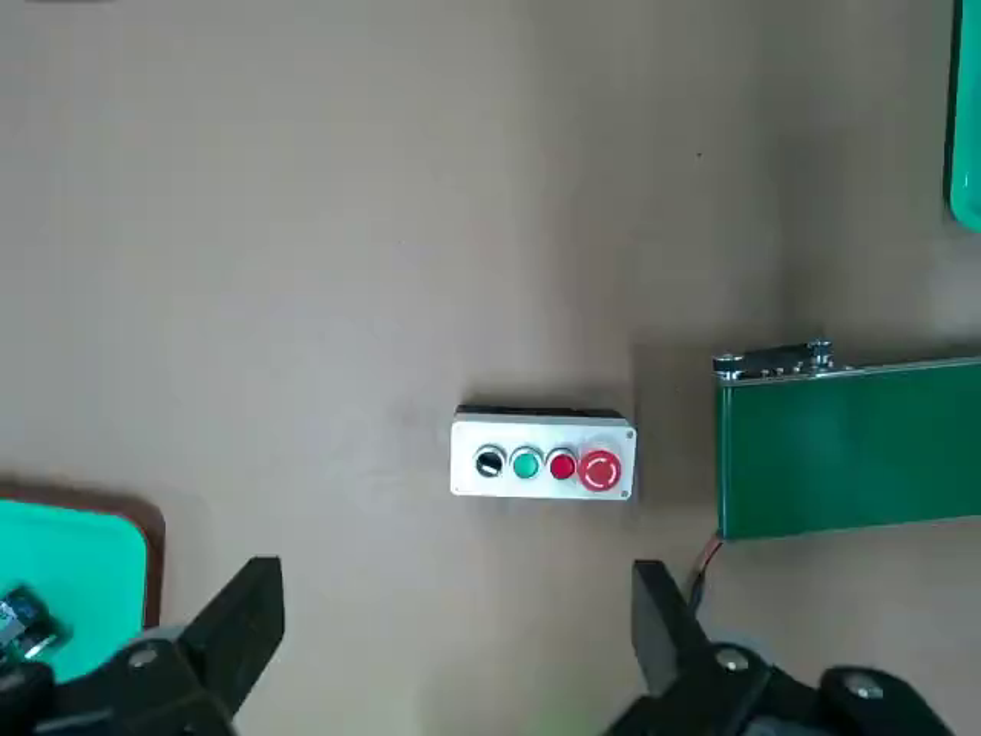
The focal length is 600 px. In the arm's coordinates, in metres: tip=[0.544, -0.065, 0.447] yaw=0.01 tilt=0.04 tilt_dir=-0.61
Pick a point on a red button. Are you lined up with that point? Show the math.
Red button: pixel (601, 471)
Where the gripper would land: (476, 359)
Error right in the picture ≈ 0.112 m
Error up in the picture ≈ -0.091 m
Picture right, in the arm's axes = (cos(yaw), sin(yaw)) = (cos(0.01), sin(0.01)) = (1.000, 0.010)
Picture up, in the arm's axes = (-sin(yaw), cos(yaw)) = (-0.010, 1.000)
Move = error right * picture right + error up * picture up = 0.112 * (1.000, 0.010) + (-0.091) * (-0.010, 1.000) = (0.113, -0.090) m
New position = tip + move = (0.544, -0.065) + (0.113, -0.090) = (0.657, -0.155) m
Distance to move = sqrt(0.113^2 + (-0.090)^2) = 0.144 m
Lined up (within 0.02 m)? 0.144 >= 0.02, so no
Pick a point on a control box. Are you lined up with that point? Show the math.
Control box: pixel (518, 453)
Where the gripper would land: (476, 359)
Error right in the picture ≈ 0.038 m
Error up in the picture ≈ -0.076 m
Picture right, in the arm's axes = (cos(yaw), sin(yaw)) = (cos(0.01), sin(0.01)) = (1.000, 0.010)
Picture up, in the arm's axes = (-sin(yaw), cos(yaw)) = (-0.010, 1.000)
Move = error right * picture right + error up * picture up = 0.038 * (1.000, 0.010) + (-0.076) * (-0.010, 1.000) = (0.039, -0.076) m
New position = tip + move = (0.544, -0.065) + (0.039, -0.076) = (0.583, -0.141) m
Distance to move = sqrt(0.039^2 + (-0.076)^2) = 0.085 m
Lined up (within 0.02 m)? 0.085 >= 0.02, so no
